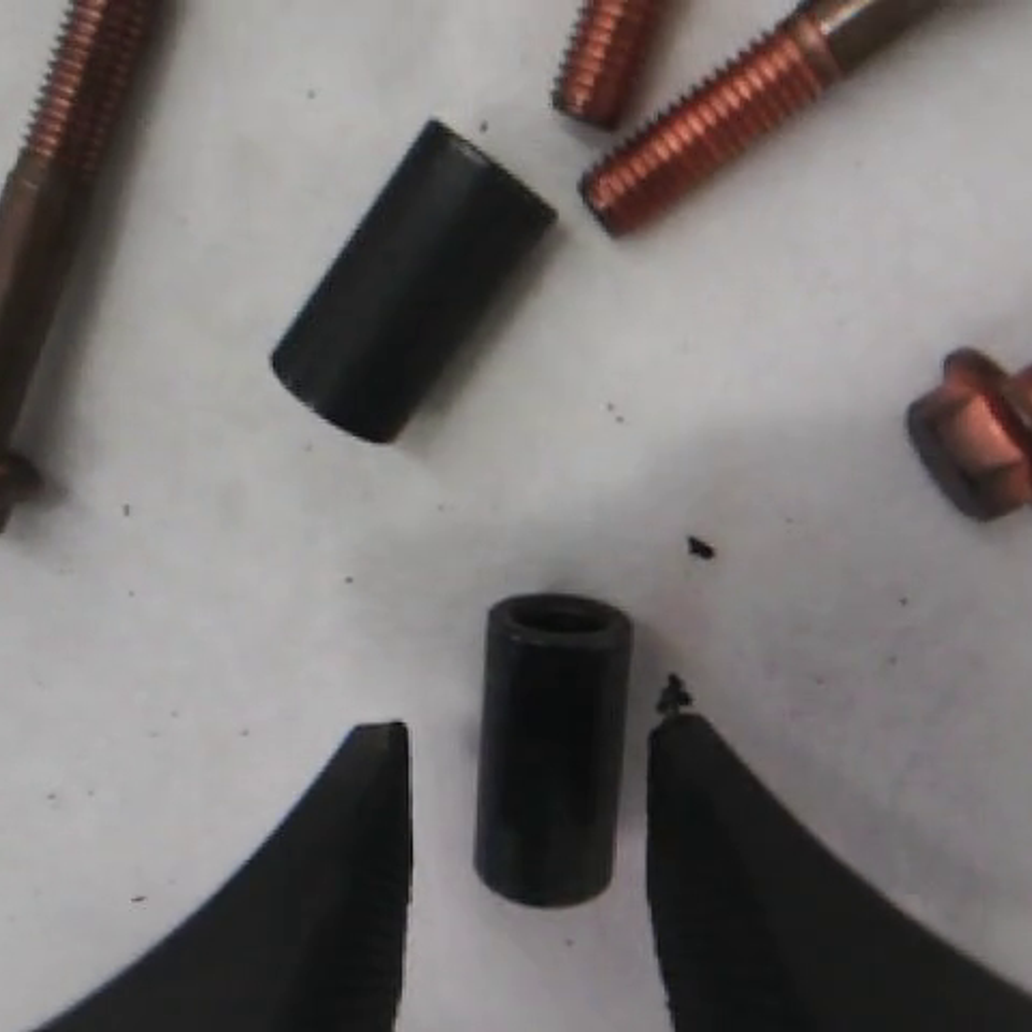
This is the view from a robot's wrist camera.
(1) 7.2 millimetres of clearance, enough for the short black sleeve? Reply YES or NO.
Solution: NO
